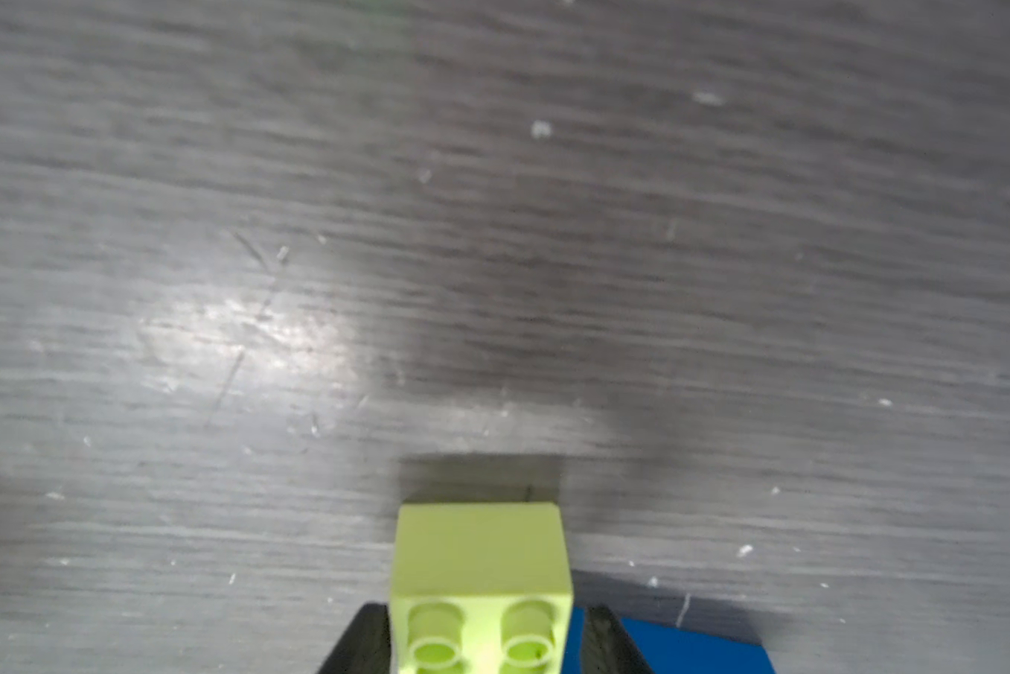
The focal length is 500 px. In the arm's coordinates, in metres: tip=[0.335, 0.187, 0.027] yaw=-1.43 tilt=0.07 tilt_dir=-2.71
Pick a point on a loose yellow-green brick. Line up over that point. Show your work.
Loose yellow-green brick: at (477, 549)
Going straight down, the gripper lands at: (501, 628)
Offset right in the image ≈ -0.005 m
Offset up in the image ≈ 0.016 m
Image right, in the arm's axes = (cos(yaw), sin(yaw)) = (cos(-1.43), sin(-1.43)) = (0.140, -0.990)
Image up, in the arm's axes = (-sin(yaw), cos(yaw)) = (0.990, 0.140)
Move = offset right * image right + offset up * image up = -0.005 * (0.140, -0.990) + 0.016 * (0.990, 0.140) = (0.015, 0.007) m
Target = tip + move = (0.335, 0.187) + (0.015, 0.007) = (0.350, 0.194) m
Length of the move = sqrt(0.015^2 + 0.007^2) = 0.017 m
Already lined up (within 0.02 m)? 0.017 < 0.02, so yes
